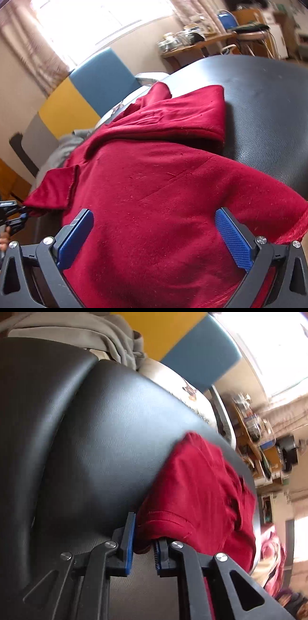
The camera sees the spot at column 46, row 450 at a depth of 11.1 cm.
Of the spot at column 61, row 364 and the spot at column 241, row 524, the camera is closer to the spot at column 61, row 364.
The spot at column 176, row 380 and the spot at column 241, row 524 are 61.2 cm apart.
The nearer to the camera, of the spot at column 209, row 385 and the spot at column 176, row 380, is the spot at column 176, row 380.
The depth of the spot at column 145, row 424 is 21.4 cm.
The spot at column 262, row 461 lies at roughly 145.7 cm from the camera.
The segment joining the spot at column 61, row 364 and the spot at column 145, row 424 has a length of 17.4 cm.
